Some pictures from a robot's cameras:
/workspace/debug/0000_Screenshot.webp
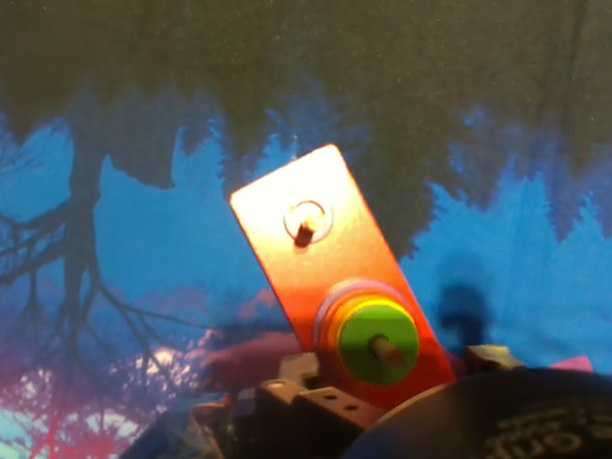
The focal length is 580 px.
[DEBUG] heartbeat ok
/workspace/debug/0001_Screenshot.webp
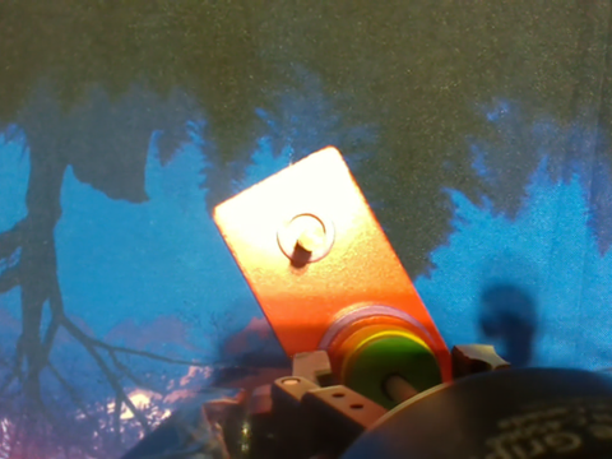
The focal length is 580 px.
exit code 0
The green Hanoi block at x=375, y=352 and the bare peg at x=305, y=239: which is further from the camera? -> bare peg
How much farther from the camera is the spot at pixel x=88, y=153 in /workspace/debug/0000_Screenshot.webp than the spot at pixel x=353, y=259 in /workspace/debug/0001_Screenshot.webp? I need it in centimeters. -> 4.9
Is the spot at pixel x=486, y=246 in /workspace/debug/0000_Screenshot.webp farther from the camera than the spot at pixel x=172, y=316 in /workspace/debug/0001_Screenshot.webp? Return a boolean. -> True
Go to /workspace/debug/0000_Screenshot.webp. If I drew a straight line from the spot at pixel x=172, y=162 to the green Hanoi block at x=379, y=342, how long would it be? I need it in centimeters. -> 13.4
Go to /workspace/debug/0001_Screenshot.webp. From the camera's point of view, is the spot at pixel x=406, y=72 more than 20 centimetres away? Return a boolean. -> True
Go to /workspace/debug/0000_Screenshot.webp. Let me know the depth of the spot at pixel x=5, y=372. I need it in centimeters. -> 27.7
